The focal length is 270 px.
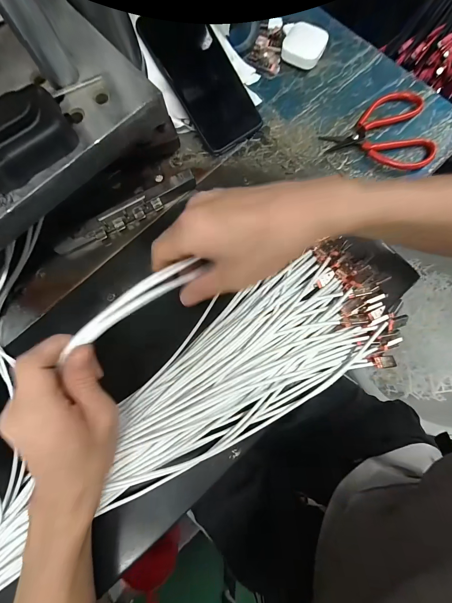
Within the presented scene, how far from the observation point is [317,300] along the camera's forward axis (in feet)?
0.914

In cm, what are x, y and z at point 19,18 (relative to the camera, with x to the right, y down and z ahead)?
(-13.1, -17.9, 16.8)

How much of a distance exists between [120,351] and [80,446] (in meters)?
0.139

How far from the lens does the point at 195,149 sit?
331 mm

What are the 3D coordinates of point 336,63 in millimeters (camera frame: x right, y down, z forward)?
(143, -308, 345)

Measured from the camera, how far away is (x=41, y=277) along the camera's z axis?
31.8 centimetres

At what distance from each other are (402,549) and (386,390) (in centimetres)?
61.3

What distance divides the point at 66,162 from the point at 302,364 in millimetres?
268

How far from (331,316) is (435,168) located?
23.0cm

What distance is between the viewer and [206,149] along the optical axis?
0.328 metres

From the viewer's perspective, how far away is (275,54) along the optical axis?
343 mm

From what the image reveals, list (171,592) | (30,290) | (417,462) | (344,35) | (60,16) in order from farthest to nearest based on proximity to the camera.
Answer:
(171,592)
(417,462)
(344,35)
(30,290)
(60,16)

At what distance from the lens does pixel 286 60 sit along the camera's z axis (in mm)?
340

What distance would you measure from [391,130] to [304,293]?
0.772ft

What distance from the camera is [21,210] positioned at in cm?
19.9

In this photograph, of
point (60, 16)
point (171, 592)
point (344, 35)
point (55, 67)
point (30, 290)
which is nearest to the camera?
point (55, 67)

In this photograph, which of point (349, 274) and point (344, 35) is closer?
point (349, 274)

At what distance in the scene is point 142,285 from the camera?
0.201m

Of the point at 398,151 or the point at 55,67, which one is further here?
the point at 398,151

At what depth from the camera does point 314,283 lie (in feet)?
0.912

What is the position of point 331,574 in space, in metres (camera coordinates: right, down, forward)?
(0.138, 0.358, 0.350)

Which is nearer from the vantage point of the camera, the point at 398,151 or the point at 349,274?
the point at 349,274

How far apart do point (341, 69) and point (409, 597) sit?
0.568 m
